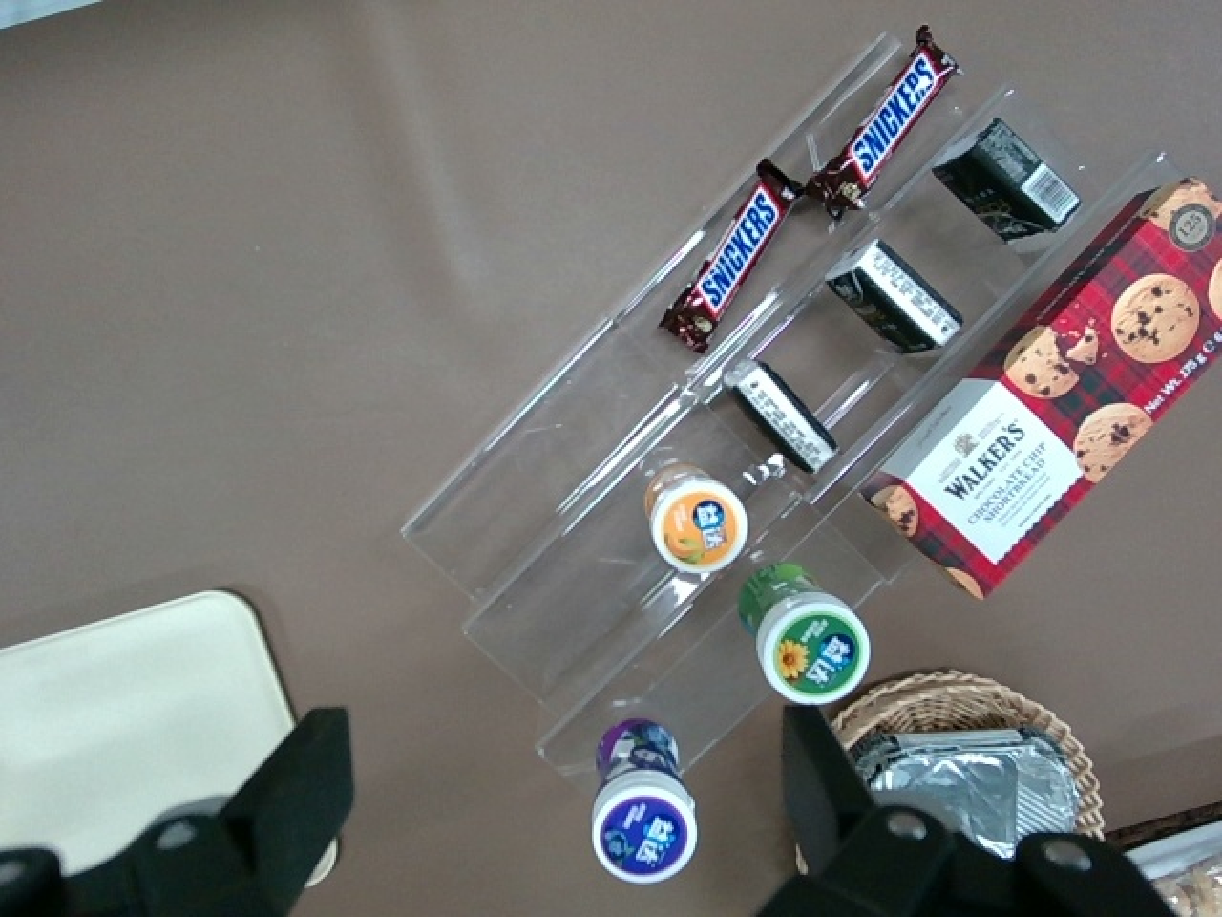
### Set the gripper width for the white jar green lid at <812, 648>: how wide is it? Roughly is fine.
0.05 m

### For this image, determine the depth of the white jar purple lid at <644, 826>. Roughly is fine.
0.40 m

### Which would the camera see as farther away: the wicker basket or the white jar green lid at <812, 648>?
The wicker basket

